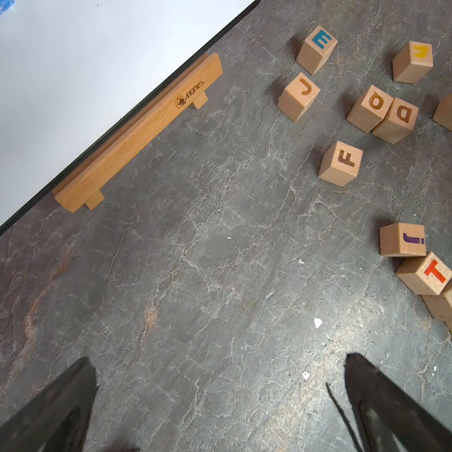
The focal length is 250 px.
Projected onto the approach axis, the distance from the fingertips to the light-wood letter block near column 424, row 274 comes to 0.138m.
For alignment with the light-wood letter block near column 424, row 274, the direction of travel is right.
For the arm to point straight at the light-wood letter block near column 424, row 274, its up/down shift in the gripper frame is 0.064m down.
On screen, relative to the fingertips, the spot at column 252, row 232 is higher.
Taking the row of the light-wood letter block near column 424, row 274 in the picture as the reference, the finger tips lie below it.
